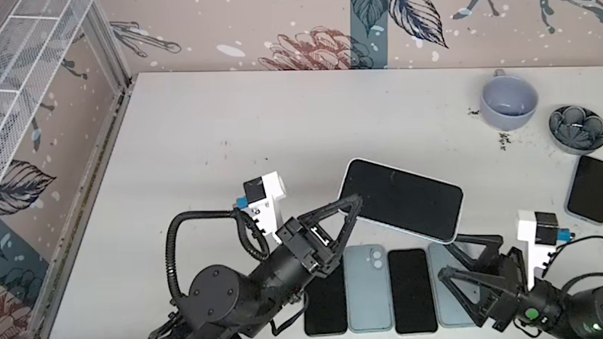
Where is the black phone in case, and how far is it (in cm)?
(321, 317), 87.1 cm
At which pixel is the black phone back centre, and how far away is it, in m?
(414, 307), 0.884 m
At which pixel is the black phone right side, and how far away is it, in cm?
(590, 196), 101.7 cm
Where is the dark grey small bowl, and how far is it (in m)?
(576, 129), 1.117 m
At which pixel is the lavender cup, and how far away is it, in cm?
(508, 102), 114.6 cm
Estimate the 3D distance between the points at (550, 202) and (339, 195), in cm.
54.9
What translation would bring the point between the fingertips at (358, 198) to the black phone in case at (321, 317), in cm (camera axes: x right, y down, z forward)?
-5.6, 22.8, 21.3
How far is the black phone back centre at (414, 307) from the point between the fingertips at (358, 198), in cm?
32.7
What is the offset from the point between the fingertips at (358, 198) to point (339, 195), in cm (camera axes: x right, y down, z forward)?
-2.4, -0.4, 0.0
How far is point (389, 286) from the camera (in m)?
0.902
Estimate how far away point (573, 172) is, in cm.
106.2
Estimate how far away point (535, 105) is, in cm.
109.9
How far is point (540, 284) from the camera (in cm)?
66.5
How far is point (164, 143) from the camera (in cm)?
112.9
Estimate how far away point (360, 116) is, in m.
1.175
